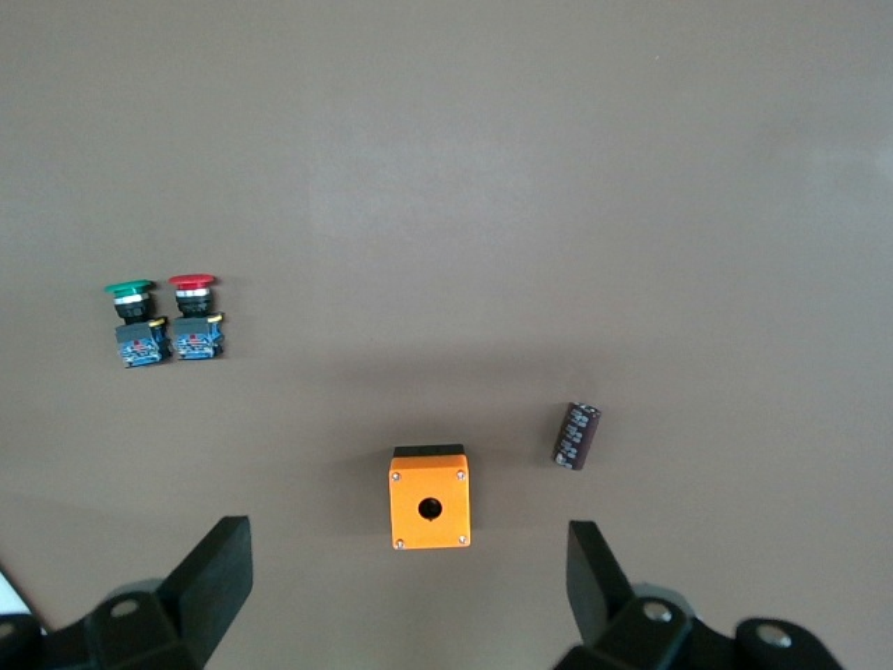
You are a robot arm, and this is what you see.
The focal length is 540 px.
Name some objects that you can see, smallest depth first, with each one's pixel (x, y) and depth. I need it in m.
- orange box: [429, 486]; 0.492 m
- black cylindrical capacitor: [574, 441]; 0.531 m

